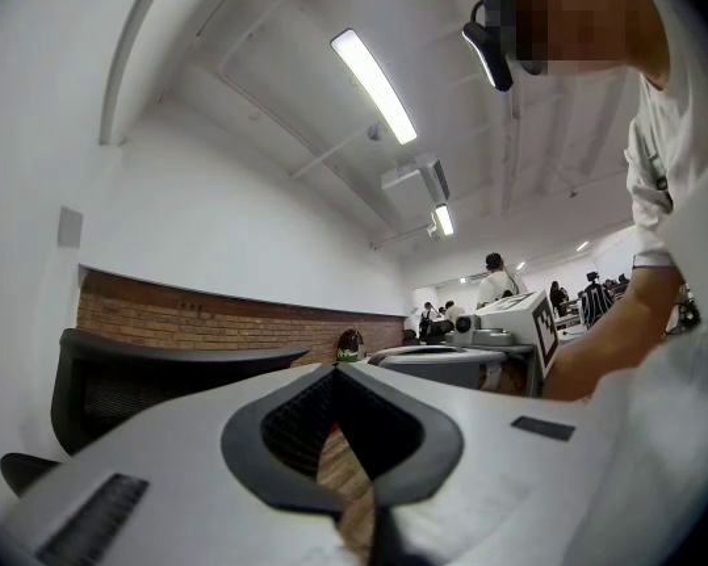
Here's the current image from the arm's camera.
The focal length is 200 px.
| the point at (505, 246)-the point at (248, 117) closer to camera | The point at (248, 117) |
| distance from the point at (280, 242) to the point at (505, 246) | 5.02 m |
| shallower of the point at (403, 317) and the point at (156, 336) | The point at (156, 336) |
